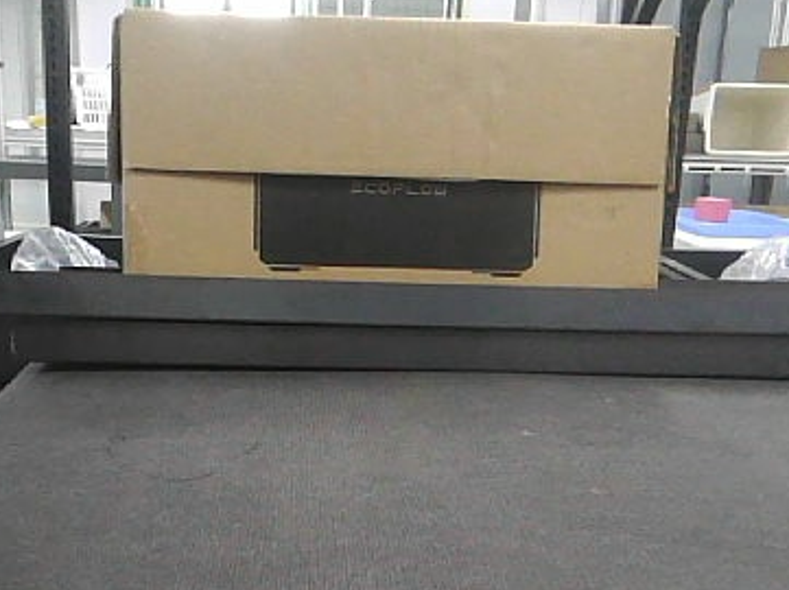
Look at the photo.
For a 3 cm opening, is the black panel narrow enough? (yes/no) no
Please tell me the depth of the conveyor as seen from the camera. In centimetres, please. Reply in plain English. The depth of the conveyor is 63.0 cm.
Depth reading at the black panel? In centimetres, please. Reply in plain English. The distance from the camera to the black panel is 87.9 cm.
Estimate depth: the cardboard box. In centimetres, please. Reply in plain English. The cardboard box lies at roughly 86.1 cm from the camera.
